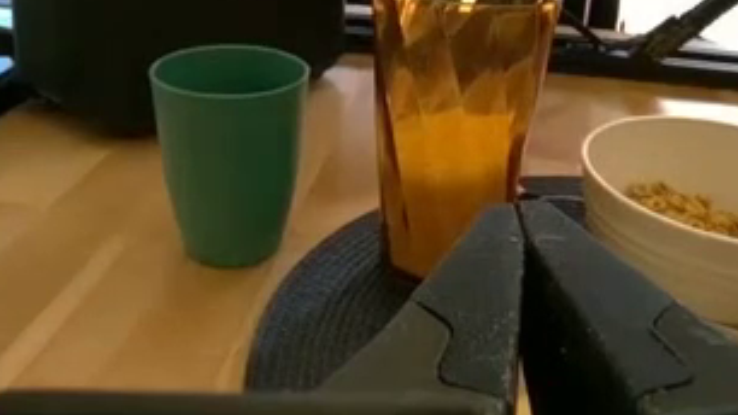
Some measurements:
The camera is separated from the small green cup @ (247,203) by 39.3 cm.
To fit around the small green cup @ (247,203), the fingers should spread 6.6 cm.
